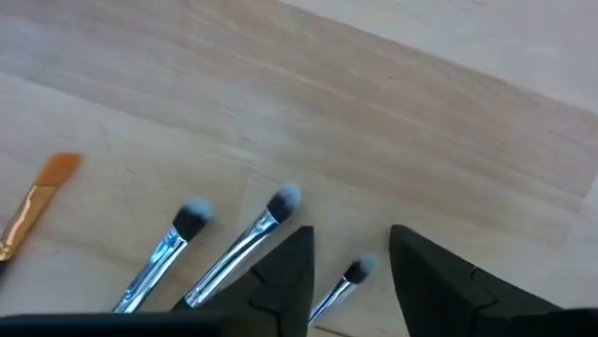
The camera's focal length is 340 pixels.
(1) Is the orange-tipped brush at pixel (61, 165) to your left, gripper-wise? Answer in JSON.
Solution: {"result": true}
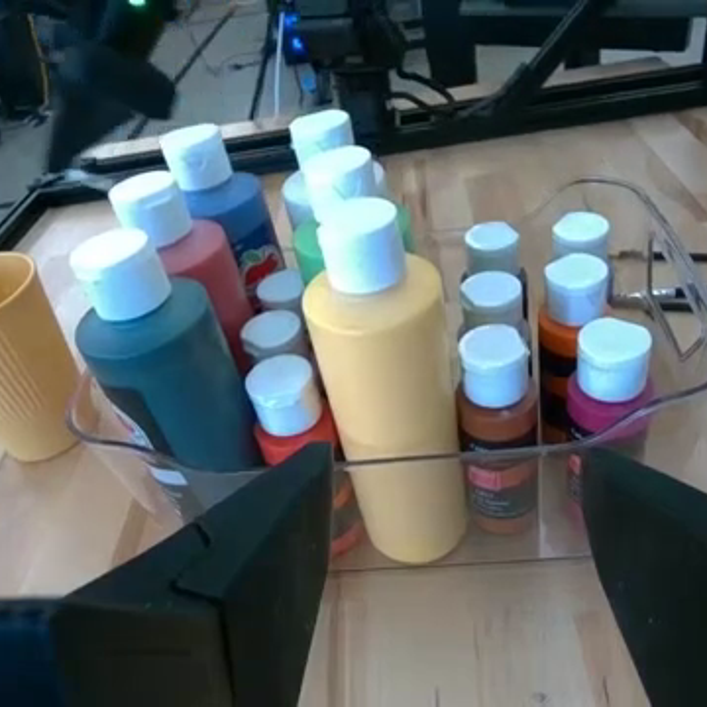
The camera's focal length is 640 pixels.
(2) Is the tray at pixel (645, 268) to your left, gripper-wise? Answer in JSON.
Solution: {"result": false}
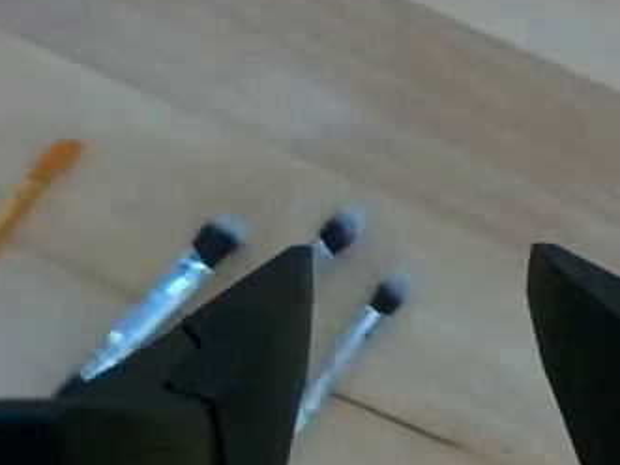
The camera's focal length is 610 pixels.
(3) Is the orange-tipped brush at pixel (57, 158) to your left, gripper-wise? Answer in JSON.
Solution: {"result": true}
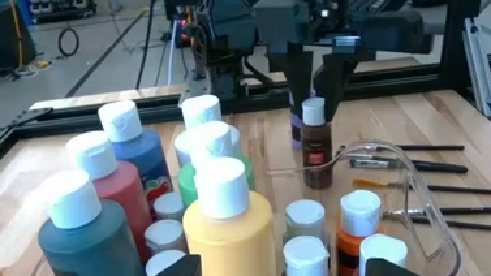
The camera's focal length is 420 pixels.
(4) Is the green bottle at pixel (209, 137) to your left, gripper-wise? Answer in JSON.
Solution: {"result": true}
